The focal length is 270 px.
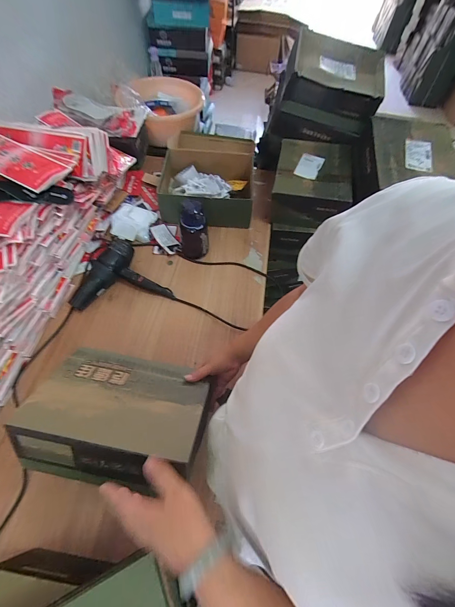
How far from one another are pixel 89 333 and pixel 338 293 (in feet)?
2.23

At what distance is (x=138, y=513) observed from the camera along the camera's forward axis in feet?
0.98

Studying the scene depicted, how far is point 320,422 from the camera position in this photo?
0.651 feet

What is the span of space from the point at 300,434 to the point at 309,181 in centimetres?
89.5

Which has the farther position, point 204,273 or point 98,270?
point 204,273

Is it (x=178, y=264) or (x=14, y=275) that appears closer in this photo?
(x=14, y=275)

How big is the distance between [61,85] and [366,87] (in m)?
1.34

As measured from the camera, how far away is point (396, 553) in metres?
0.14

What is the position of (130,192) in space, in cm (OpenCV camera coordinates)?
(-37.6, -43.3, 103.8)

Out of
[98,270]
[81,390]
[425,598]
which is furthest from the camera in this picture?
[98,270]

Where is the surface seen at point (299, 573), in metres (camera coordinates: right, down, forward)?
(0.050, 0.188, 0.186)

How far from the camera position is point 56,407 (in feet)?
1.54

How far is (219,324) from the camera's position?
2.551 feet

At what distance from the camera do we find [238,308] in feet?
2.65

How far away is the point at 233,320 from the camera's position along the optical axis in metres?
0.78

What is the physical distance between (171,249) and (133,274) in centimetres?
17.7

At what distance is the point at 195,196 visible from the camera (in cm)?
88.5

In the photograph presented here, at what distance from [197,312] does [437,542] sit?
69.9 cm

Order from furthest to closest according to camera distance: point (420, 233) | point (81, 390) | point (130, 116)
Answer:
point (130, 116), point (81, 390), point (420, 233)

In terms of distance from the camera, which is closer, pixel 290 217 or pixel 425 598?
pixel 425 598

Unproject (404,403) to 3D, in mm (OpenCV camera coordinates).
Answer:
(104, 59, 157)

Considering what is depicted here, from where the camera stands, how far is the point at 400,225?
22.2 cm

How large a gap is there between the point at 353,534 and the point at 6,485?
0.71 meters
